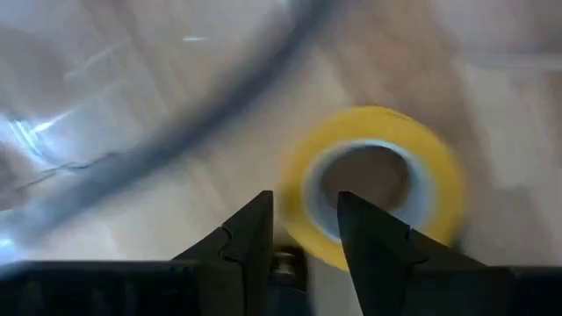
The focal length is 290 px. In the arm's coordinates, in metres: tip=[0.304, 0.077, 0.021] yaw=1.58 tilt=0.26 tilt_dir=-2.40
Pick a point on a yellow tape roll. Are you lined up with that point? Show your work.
Yellow tape roll: at (378, 118)
Where the gripper would land: (313, 195)
Gap right in the picture ~ 0.026 m
Gap up in the picture ~ 0.035 m
Picture right, in the arm's axes = (cos(yaw), sin(yaw)) = (cos(1.58), sin(1.58)) = (-0.009, 1.000)
Picture up, in the arm's axes = (-sin(yaw), cos(yaw)) = (-1.000, -0.009)
Move = gap right * picture right + gap up * picture up = 0.026 * (-0.009, 1.000) + 0.035 * (-1.000, -0.009) = (-0.035, 0.026) m
New position = tip + move = (0.304, 0.077) + (-0.035, 0.026) = (0.269, 0.103) m
Length of the move = sqrt((-0.035)**2 + 0.026**2) = 0.044 m
Lined up (within 0.02 m)? 0.044 >= 0.02, so no
